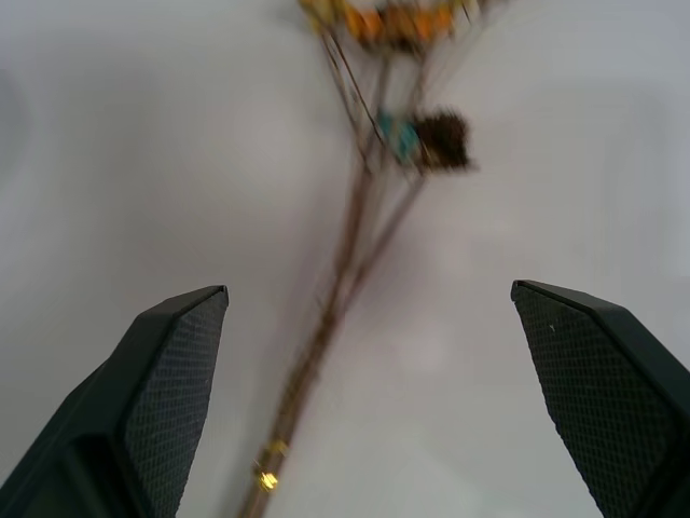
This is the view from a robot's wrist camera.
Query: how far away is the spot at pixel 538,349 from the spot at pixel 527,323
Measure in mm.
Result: 7
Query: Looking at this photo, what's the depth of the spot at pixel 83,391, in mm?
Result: 62
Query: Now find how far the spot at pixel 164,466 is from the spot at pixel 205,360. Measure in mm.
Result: 25
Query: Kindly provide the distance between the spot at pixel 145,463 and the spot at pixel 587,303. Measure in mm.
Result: 80
